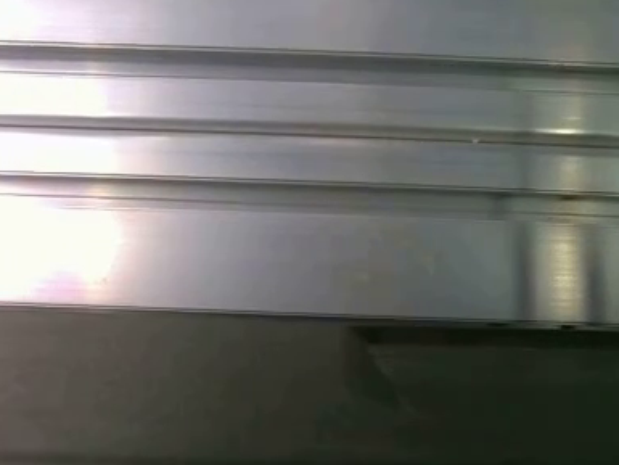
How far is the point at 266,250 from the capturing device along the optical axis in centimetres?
21.0

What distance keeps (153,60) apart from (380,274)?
9.9cm

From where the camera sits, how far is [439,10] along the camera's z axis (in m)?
0.202

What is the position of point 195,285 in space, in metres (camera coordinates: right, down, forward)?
(-0.037, 0.018, 0.211)

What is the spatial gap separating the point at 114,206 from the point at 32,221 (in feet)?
0.090

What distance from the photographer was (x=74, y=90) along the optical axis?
0.684 feet

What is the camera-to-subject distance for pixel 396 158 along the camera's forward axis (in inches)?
8.06

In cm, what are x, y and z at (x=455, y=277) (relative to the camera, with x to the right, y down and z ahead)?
(4.8, 1.5, 20.6)

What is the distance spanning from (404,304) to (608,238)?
0.230ft

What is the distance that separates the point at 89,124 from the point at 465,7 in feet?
0.406

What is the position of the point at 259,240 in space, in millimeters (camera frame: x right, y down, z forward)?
(-16, 3, 210)

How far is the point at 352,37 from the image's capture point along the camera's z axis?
0.203 metres

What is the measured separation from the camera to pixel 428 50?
0.202 m

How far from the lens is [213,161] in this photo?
0.208 metres

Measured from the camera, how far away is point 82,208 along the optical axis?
21.2 centimetres

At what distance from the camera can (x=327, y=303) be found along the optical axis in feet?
0.684

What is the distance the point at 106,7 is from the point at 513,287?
0.156 m

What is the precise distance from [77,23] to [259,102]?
61 millimetres
